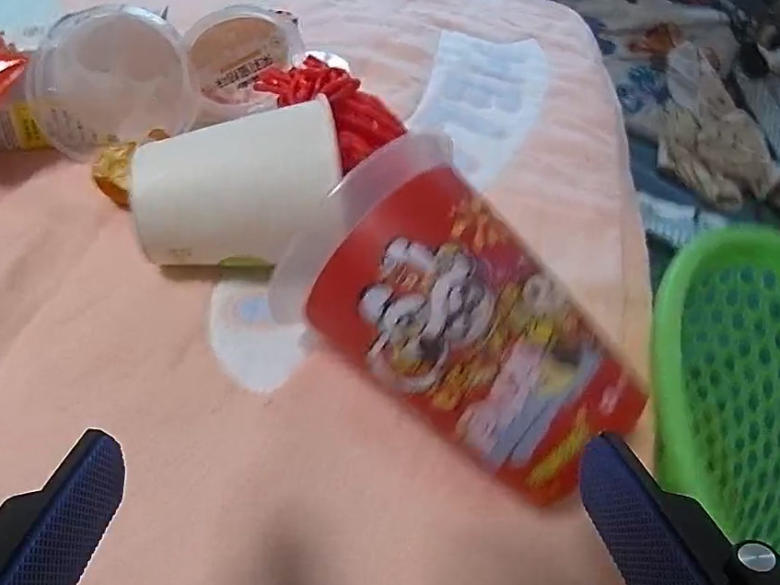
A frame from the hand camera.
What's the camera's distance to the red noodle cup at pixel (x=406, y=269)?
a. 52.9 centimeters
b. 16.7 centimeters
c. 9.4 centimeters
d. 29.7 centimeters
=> b
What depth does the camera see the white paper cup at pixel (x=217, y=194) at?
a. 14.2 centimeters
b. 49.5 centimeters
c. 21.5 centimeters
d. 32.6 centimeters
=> c
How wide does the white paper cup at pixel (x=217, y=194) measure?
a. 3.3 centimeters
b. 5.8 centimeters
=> b
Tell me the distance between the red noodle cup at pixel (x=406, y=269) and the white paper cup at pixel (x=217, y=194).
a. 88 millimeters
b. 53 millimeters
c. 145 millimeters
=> a
